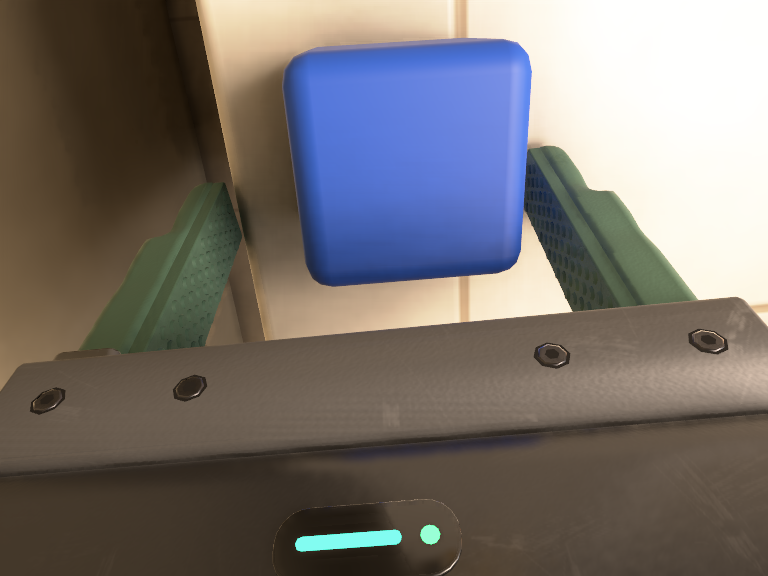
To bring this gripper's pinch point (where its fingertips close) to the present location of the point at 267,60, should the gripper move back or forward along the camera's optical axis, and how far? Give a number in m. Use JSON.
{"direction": "back", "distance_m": 0.020}

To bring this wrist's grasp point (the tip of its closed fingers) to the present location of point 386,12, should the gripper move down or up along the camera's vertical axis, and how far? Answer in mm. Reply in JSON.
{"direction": "up", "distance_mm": 44}

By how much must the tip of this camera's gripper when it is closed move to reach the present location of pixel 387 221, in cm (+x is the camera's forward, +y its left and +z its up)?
(-5.0, -0.3, -1.5)

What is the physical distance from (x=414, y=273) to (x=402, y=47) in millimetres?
46

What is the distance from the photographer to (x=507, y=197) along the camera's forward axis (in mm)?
111

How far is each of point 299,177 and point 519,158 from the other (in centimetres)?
4.5

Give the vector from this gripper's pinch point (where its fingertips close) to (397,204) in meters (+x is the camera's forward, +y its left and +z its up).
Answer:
(-0.051, -0.005, -0.011)

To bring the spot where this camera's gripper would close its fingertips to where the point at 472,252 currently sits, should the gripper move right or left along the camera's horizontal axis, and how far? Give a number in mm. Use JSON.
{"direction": "right", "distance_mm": 21}

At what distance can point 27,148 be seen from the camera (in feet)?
1.58

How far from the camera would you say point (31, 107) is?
1.623 feet

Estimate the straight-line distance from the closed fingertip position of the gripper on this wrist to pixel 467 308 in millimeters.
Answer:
50

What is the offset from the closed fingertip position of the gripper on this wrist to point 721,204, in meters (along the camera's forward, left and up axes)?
(0.008, -0.111, -0.002)

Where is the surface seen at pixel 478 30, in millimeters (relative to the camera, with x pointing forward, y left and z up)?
(142, -26, 70)

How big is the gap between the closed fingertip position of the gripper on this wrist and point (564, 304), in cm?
7.6

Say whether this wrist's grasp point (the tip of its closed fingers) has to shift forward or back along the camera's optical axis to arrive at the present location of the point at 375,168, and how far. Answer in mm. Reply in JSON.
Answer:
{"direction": "back", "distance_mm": 55}

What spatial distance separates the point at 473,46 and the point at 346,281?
54 millimetres

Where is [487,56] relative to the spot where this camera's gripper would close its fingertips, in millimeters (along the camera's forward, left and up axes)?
(-62, -22, 15)

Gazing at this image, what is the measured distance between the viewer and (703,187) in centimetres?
16.7

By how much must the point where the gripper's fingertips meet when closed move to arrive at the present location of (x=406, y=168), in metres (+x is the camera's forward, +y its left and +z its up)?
(-0.054, -0.006, -0.004)

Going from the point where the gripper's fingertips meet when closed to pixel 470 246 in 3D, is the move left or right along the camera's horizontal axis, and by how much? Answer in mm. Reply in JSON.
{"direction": "right", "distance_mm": 21}
